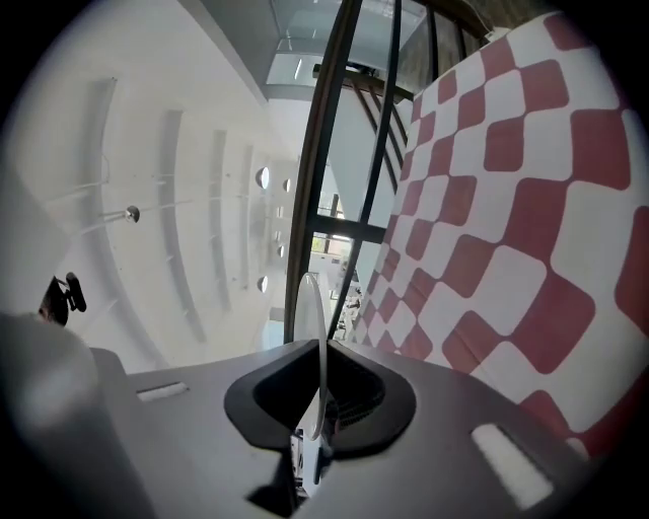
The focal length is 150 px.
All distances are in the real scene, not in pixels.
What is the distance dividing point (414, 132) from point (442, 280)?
0.416 metres

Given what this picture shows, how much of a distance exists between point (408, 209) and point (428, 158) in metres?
0.130

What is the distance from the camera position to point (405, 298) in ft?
1.000

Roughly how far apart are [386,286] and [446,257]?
18.9 cm

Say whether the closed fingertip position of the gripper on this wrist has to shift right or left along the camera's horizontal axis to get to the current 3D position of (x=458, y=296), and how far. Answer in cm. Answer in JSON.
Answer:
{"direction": "right", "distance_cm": 20.1}

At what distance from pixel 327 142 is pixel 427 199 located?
1.066 feet

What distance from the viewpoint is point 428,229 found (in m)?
0.267

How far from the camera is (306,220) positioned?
1.602ft

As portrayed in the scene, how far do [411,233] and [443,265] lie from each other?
0.123 meters

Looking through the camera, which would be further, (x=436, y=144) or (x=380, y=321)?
(x=380, y=321)

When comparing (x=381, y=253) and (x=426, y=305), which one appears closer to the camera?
(x=426, y=305)

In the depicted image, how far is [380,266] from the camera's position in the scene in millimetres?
438

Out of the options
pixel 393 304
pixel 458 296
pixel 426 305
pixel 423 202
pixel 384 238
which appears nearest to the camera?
pixel 458 296

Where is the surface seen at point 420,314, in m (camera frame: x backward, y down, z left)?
(-0.249, 0.095, -0.176)

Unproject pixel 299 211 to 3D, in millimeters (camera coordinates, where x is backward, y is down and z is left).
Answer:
(-471, -166, 80)

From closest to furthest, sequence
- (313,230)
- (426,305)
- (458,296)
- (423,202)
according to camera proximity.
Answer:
(458,296), (426,305), (423,202), (313,230)

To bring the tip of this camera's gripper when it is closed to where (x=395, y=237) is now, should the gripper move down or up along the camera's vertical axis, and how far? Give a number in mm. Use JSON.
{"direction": "up", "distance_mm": 120}

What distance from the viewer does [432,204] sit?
0.259 m

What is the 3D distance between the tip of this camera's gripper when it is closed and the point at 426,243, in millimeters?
277

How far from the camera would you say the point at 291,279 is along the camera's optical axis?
22.55 inches

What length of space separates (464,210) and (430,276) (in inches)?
4.94

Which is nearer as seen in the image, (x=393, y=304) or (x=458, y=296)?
(x=458, y=296)

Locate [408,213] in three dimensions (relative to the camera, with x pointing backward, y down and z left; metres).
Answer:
(-0.340, -0.122, -0.204)

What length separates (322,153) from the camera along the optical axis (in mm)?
402

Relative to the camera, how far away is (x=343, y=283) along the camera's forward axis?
617mm

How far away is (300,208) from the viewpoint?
0.467m

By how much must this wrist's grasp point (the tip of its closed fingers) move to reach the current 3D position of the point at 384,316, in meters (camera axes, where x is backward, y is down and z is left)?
(-0.260, 0.084, -0.160)
